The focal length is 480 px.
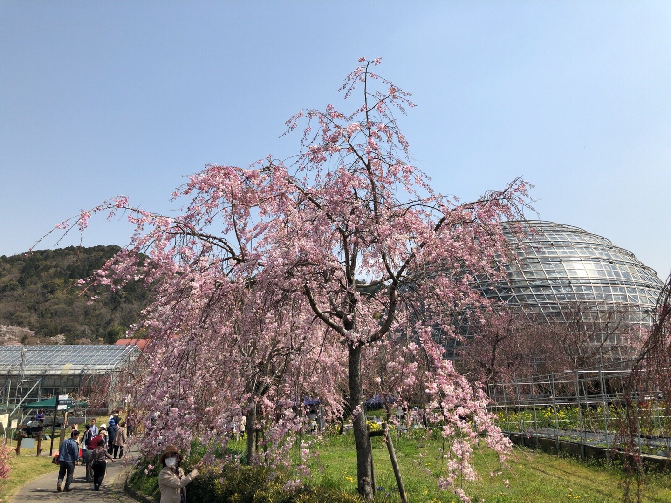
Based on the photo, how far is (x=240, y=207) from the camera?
8.48m

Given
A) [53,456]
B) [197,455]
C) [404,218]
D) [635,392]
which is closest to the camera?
[635,392]

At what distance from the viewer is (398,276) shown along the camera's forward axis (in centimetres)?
802

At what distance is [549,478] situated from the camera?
1041 centimetres

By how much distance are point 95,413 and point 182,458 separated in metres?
38.0

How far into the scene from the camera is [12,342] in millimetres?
67688

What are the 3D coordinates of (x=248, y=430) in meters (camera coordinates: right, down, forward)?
(-1.95, 4.00, 10.79)

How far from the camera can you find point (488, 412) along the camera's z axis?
7.64 m

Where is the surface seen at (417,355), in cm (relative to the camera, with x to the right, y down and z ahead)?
(126, 159, 743)

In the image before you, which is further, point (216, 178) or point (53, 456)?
point (53, 456)

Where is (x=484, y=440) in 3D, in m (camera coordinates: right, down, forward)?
(2.20, 2.78, 7.11)

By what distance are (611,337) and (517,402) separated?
20.6 m

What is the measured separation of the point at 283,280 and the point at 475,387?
346cm

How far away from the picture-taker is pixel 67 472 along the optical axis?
1238 centimetres

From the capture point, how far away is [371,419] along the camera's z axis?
42.8ft

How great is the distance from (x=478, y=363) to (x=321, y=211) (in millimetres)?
18401

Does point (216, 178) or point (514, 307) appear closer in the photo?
point (216, 178)

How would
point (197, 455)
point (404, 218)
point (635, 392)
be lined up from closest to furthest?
point (635, 392) → point (404, 218) → point (197, 455)

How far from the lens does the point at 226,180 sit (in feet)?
26.3

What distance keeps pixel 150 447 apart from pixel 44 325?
7880cm

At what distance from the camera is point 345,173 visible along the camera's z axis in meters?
7.73

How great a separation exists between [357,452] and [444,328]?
299 centimetres

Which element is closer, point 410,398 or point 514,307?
point 410,398
